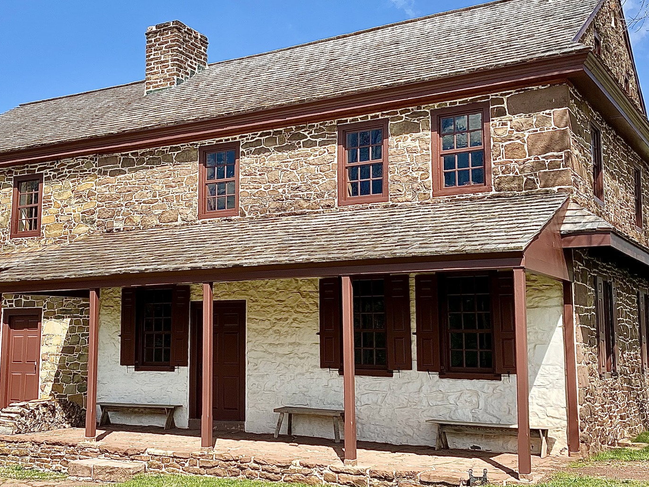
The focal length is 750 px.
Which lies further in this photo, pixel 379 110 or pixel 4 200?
pixel 4 200

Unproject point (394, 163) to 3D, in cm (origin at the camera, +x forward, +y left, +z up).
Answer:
(1157, -106, 122)

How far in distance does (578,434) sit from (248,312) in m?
5.31

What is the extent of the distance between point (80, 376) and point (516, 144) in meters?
8.87

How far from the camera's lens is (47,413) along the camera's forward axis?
12760 millimetres

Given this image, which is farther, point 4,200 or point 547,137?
point 4,200

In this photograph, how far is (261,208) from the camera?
41.1 ft

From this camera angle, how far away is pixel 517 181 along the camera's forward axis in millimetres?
10677

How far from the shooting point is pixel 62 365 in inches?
546

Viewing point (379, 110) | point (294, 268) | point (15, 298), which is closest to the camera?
point (294, 268)

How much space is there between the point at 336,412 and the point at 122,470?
3060 mm

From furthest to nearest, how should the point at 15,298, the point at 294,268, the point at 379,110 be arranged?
1. the point at 15,298
2. the point at 379,110
3. the point at 294,268

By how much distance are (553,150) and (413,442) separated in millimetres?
4492

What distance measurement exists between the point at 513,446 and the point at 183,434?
5170 mm

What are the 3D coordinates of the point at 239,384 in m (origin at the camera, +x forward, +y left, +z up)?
(12.76, 1.45, -2.40)

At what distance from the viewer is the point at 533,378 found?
10048mm

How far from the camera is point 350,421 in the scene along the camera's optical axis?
9236mm

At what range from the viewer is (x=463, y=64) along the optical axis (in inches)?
448

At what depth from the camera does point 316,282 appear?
1183cm

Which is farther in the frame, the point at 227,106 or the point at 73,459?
the point at 227,106

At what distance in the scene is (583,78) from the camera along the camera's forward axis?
10.5 m

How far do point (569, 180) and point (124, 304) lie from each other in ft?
25.7

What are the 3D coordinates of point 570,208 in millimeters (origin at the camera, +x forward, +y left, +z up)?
(10119, -3227, 470)
